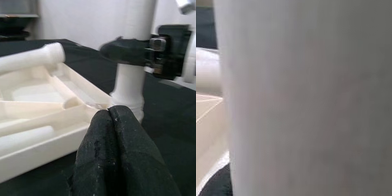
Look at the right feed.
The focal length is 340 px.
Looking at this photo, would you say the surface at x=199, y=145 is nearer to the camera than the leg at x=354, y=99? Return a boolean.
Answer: false
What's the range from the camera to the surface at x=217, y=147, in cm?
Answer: 28.2 cm
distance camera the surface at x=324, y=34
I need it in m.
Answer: 0.045 m
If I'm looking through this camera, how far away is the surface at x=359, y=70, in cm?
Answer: 4.6 cm
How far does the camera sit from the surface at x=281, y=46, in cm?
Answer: 4.7 cm
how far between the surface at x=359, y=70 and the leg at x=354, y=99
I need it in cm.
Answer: 0.4 cm
